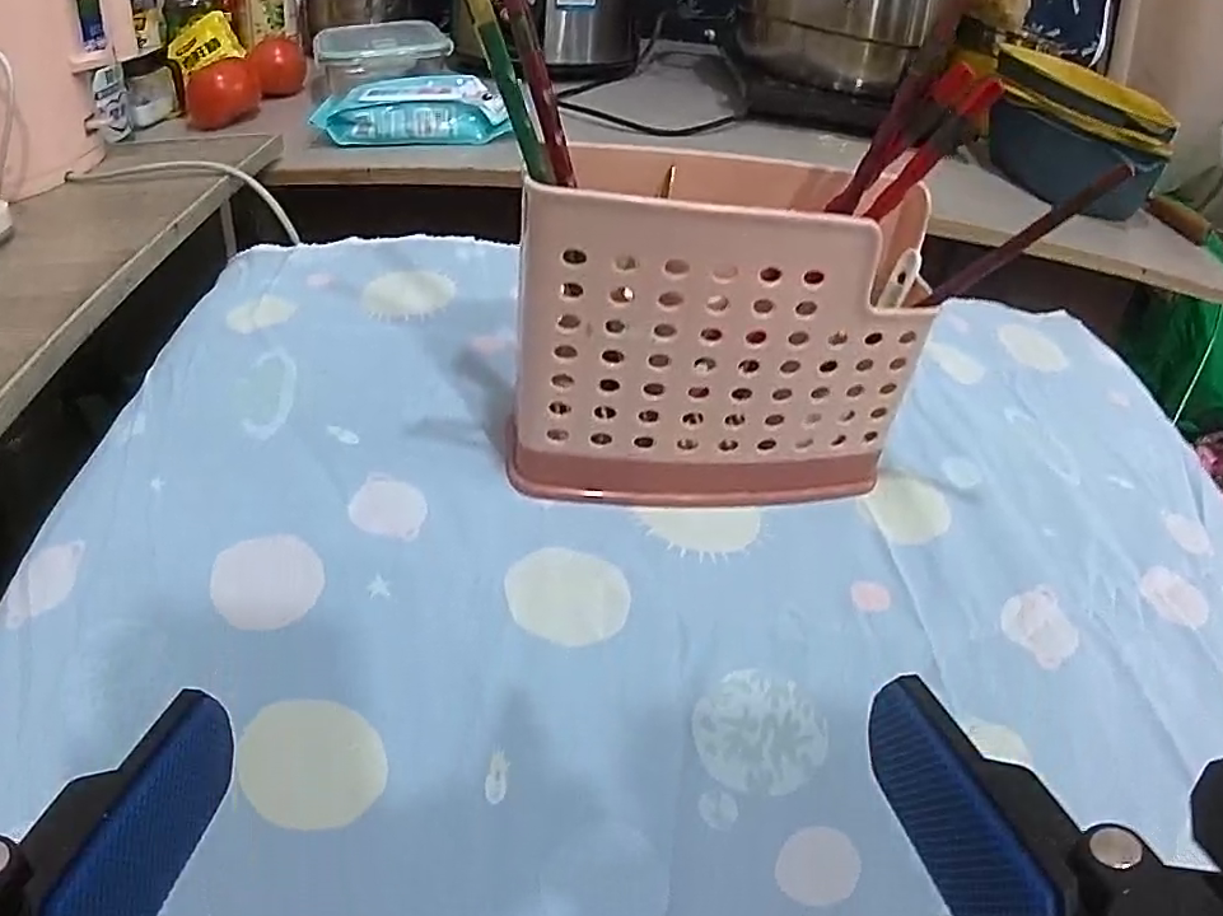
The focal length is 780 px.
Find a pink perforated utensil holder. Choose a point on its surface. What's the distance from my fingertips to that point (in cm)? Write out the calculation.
Where the fingertips would meet: at (542, 661), depth ~ 13.1 cm
Pink perforated utensil holder: at (708, 346), depth ~ 30.6 cm
Forward = object depth - fingertip depth = 30.6 - 13.1 = 17.5 cm
Right of the fingertips ~ 6.6 cm
Down from the fingertips ~ -7.9 cm
Straight-line distance = sqrt(forward**2 + right**2 + down**2) = sqrt(17.5**2 + 6.6**2 + (-7.9)**2) = 20.3 cm
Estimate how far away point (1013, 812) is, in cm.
7.2
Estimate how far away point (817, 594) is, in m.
0.313
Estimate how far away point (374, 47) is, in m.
0.741
